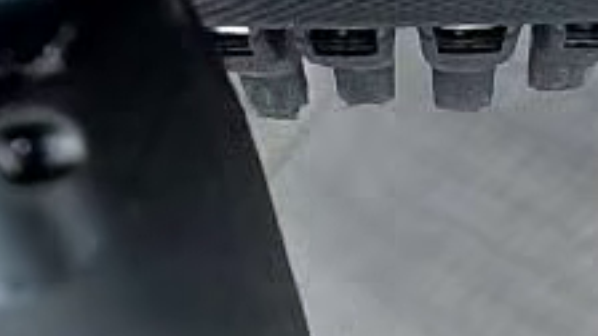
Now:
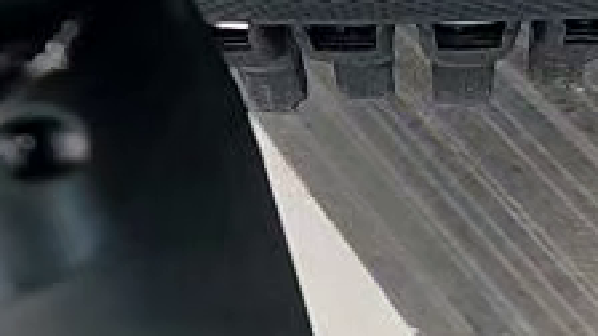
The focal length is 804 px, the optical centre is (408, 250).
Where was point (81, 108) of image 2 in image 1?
on the gripper
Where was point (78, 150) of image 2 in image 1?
on the gripper
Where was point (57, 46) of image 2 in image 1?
on the gripper
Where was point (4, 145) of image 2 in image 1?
on the gripper
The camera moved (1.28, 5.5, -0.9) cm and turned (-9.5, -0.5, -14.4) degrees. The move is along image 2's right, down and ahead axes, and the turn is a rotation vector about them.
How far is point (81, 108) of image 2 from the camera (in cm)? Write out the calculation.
In image 1: it moves with the camera, so can't triangulate
Depth ≈ 4.7 cm
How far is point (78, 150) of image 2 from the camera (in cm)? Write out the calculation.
In image 1: it moves with the camera, so can't triangulate
Depth ≈ 4.7 cm
